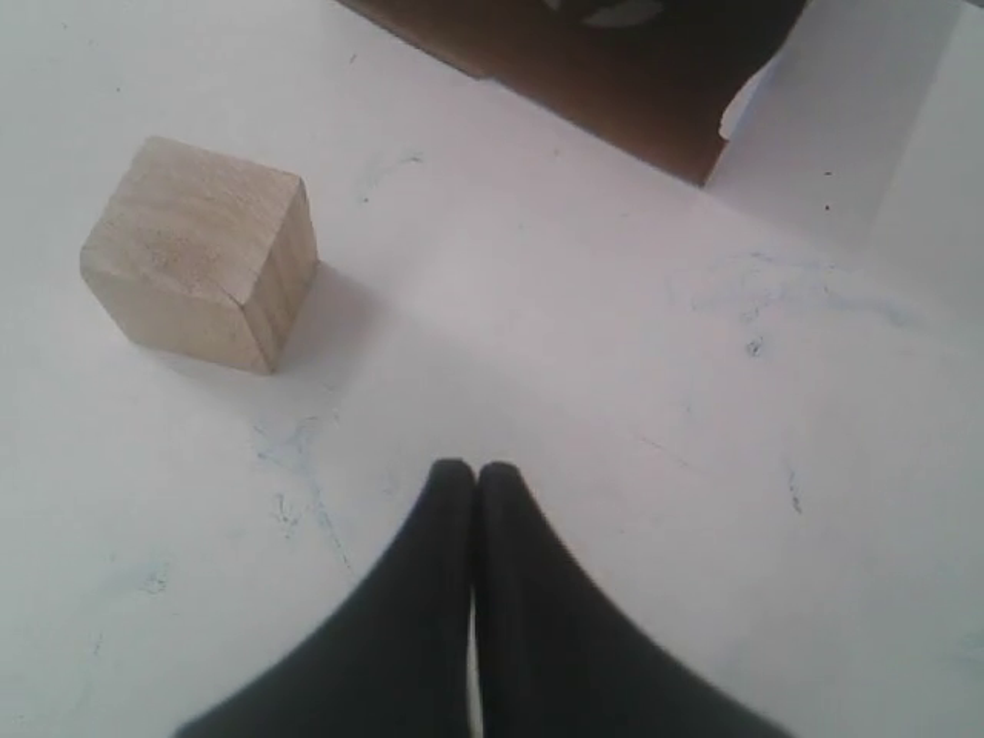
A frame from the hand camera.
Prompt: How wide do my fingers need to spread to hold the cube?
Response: 9 cm.

